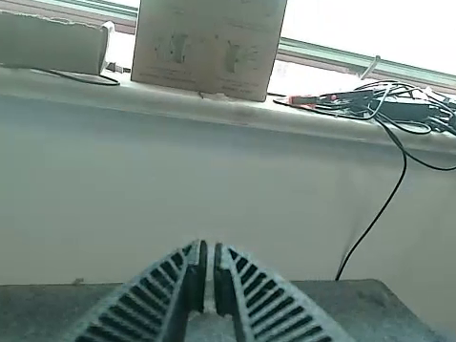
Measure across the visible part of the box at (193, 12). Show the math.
Physical size ≈ 17.3 cm
Opposite edges: (140, 4), (280, 27)
Size in pixels = √((280 - 140)² + (27 - 4)²) = 142 px
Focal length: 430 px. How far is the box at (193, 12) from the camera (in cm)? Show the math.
Distance = focal length · physical size / size in pixels = 430 · 17.3 / 142 = 52.4 cm
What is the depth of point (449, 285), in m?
0.720
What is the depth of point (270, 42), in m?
0.547
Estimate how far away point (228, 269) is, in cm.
11.4
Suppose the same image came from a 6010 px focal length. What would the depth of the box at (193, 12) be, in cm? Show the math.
Distance = focal length · physical size / size in pixels = 6010 · 17.3 / 142 = 732.2 cm
